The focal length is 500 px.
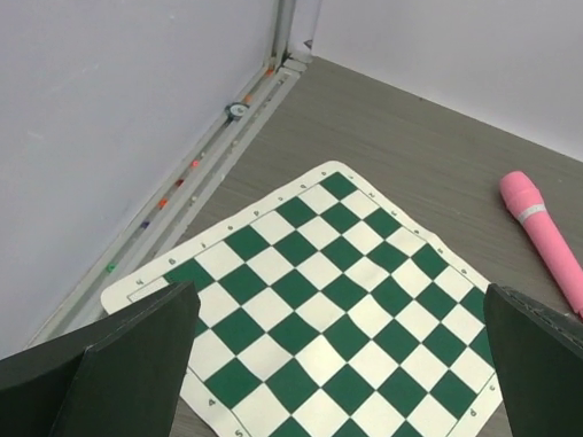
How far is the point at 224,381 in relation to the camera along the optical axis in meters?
0.43

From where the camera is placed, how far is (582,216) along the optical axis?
2.163ft

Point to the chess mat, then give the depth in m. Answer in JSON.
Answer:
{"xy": [321, 338], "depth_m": 0.474}

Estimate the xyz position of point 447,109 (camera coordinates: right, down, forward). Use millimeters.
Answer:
(250, -175, 776)

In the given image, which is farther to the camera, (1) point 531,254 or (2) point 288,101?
(2) point 288,101

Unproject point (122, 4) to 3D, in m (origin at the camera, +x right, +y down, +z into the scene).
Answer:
(-0.134, -0.171, 0.419)

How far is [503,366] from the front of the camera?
12.6 cm

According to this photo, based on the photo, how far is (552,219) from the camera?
25.37 inches

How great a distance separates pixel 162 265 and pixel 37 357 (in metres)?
0.42

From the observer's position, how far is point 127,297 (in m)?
0.48

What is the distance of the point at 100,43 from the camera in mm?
414

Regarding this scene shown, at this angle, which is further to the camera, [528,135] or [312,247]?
[528,135]

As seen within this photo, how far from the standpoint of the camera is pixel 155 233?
550mm

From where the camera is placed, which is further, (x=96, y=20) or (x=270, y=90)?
(x=270, y=90)

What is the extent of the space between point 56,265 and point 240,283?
0.17 metres

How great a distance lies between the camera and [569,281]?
542 mm

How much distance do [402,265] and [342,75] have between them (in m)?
0.37

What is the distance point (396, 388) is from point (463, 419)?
2.69 inches
